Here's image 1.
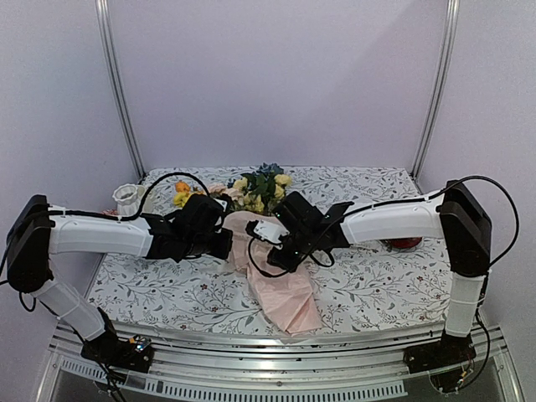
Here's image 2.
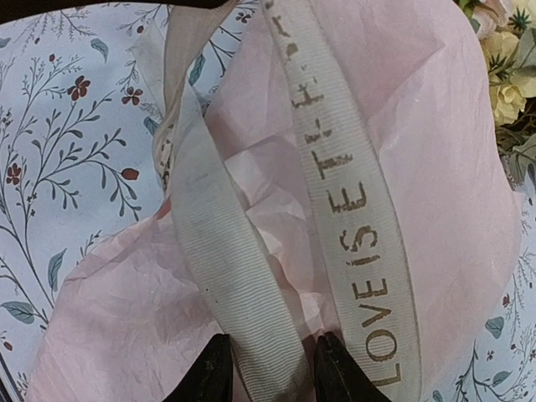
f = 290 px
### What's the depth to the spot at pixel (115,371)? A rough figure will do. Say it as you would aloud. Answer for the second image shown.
three inches

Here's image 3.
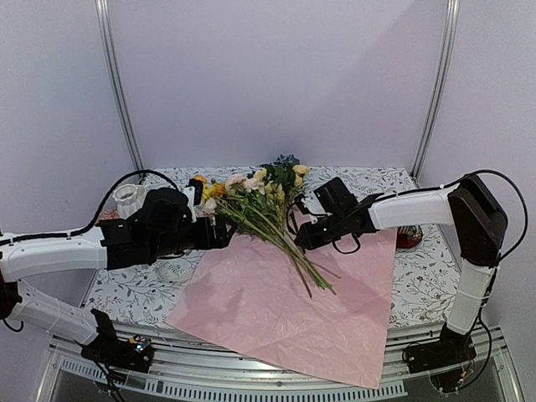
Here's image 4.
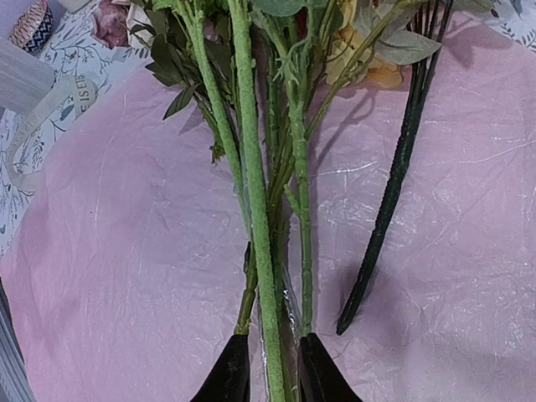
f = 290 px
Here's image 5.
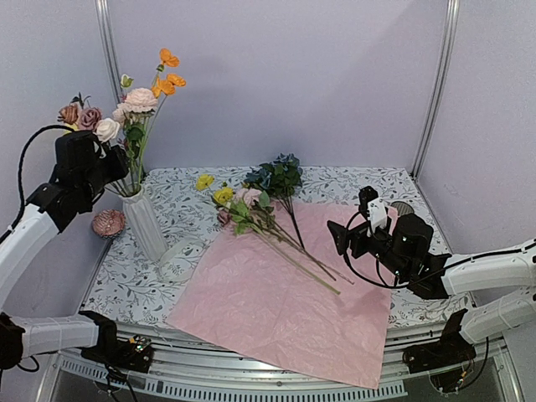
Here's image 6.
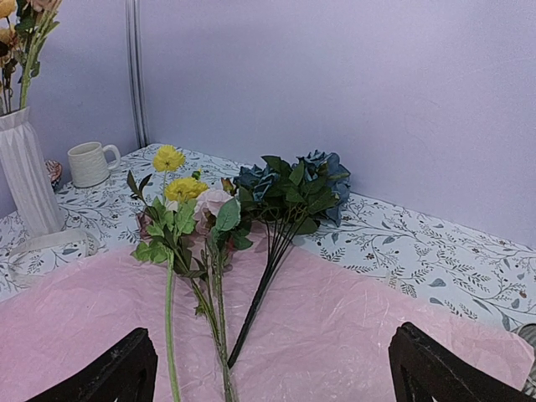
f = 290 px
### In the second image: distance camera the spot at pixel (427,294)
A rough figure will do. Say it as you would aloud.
four inches

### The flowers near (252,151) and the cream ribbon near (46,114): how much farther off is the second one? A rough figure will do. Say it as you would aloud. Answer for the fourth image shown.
six inches

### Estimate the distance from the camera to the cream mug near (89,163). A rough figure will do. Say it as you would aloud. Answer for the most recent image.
twenty-two inches

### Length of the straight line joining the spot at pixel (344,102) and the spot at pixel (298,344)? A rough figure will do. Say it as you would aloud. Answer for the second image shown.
three inches

